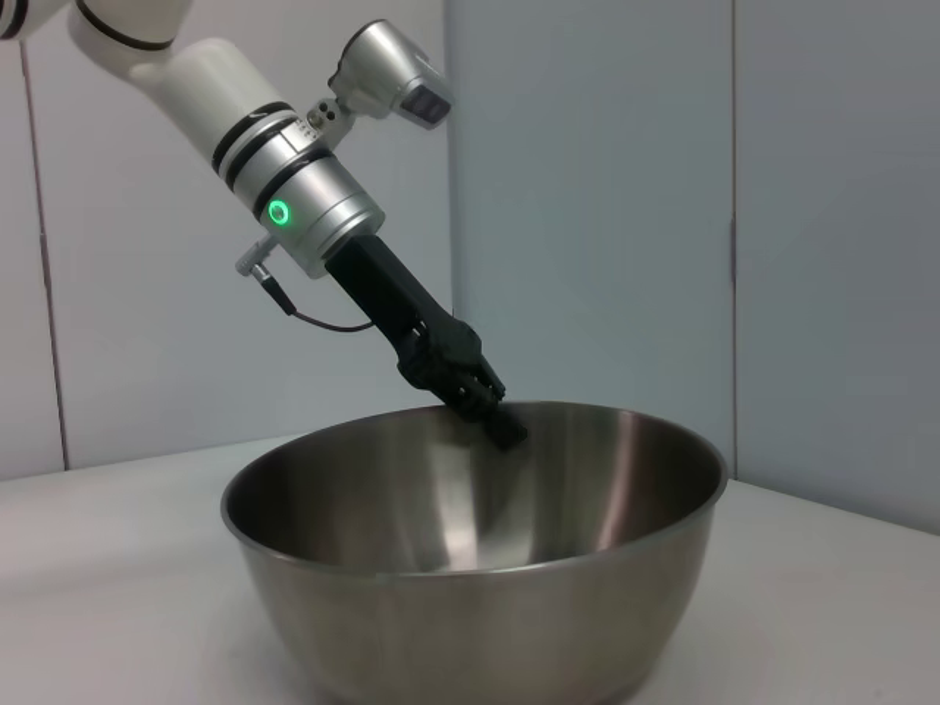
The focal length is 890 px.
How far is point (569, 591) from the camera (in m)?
0.284
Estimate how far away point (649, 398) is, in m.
0.702
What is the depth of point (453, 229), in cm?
96.8
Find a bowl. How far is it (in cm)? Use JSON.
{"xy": [530, 588], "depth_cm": 27.9}
